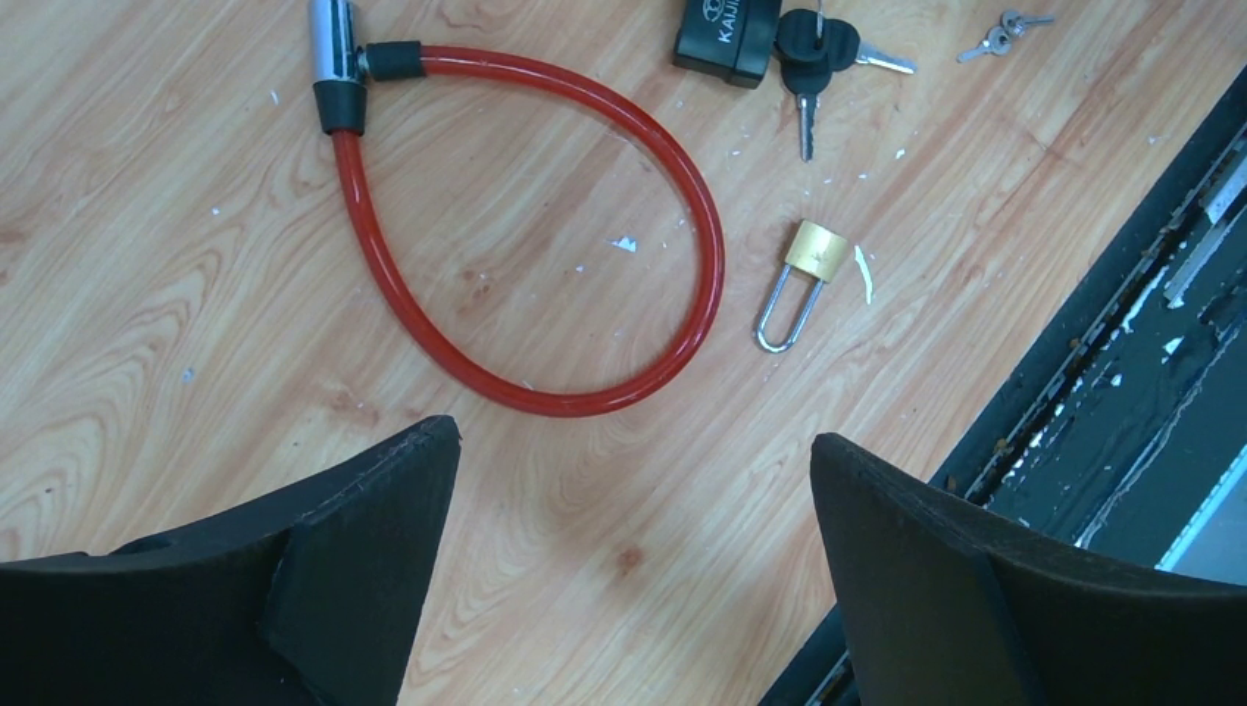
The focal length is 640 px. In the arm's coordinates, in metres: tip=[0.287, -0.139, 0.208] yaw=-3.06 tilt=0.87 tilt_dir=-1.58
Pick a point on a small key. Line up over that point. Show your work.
Small key: pixel (997, 43)
Going straight down, the gripper lands at: (596, 391)
Error right in the picture ~ 0.227 m
Error up in the picture ~ 0.205 m
Picture right, in the arm's axes = (cos(yaw), sin(yaw)) = (cos(-3.06), sin(-3.06)) = (-0.997, -0.082)
Picture up, in the arm's axes = (-sin(yaw), cos(yaw)) = (0.082, -0.997)
Move = error right * picture right + error up * picture up = 0.227 * (-0.997, -0.082) + 0.205 * (0.082, -0.997) = (-0.210, -0.223) m
Target = tip + move = (0.287, -0.139) + (-0.210, -0.223) = (0.077, -0.362) m
Length of the move = sqrt((-0.210)**2 + (-0.223)**2) = 0.306 m
Lined up already (within 0.02 m)? 0.306 >= 0.02, so no
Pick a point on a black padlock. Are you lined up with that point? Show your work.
Black padlock: pixel (725, 40)
Going straight down, the gripper lands at: (596, 391)
Error right in the picture ~ 0.060 m
Error up in the picture ~ 0.180 m
Picture right, in the arm's axes = (cos(yaw), sin(yaw)) = (cos(-3.06), sin(-3.06)) = (-0.997, -0.082)
Picture up, in the arm's axes = (-sin(yaw), cos(yaw)) = (0.082, -0.997)
Move = error right * picture right + error up * picture up = 0.060 * (-0.997, -0.082) + 0.180 * (0.082, -0.997) = (-0.045, -0.184) m
Target = tip + move = (0.287, -0.139) + (-0.045, -0.184) = (0.242, -0.323) m
Length of the move = sqrt((-0.045)**2 + (-0.184)**2) = 0.189 m
Lined up (within 0.02 m)? 0.189 >= 0.02, so no
